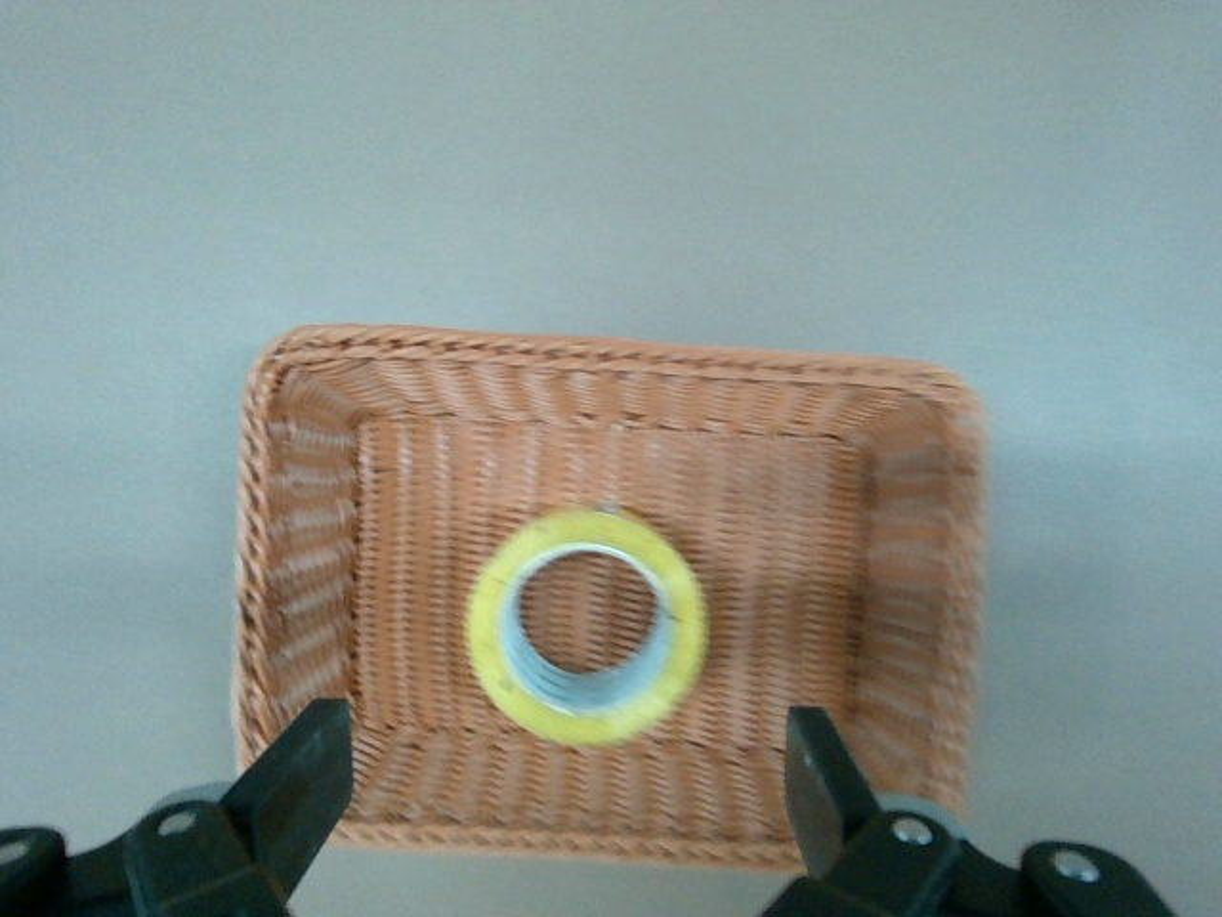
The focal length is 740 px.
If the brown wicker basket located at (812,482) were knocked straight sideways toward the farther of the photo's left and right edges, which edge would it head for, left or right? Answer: Left
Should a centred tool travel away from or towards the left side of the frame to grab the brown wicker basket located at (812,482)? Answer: Away from
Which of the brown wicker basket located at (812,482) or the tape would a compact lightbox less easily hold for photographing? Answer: The brown wicker basket
